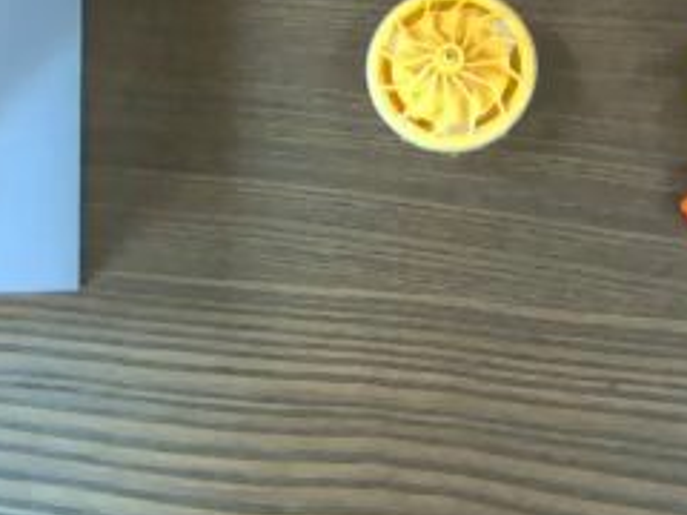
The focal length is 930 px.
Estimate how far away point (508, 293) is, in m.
0.297
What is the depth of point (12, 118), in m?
0.282
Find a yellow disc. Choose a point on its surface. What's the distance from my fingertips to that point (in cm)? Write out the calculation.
Where the fingertips would meet: at (295, 506), depth ≈ 9.5 cm
Yellow disc: at (450, 67), depth ≈ 28.4 cm
Ahead = object depth − fingertip depth = 28.4 − 9.5 = 18.9 cm
Right of the fingertips ≈ 4.7 cm
Down from the fingertips ≈ -6.5 cm
Straight-line distance = √(ahead² + right² + down²) = √(18.9² + 4.7² + (-6.5)²) = 20.5 cm
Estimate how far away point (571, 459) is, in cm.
28.8
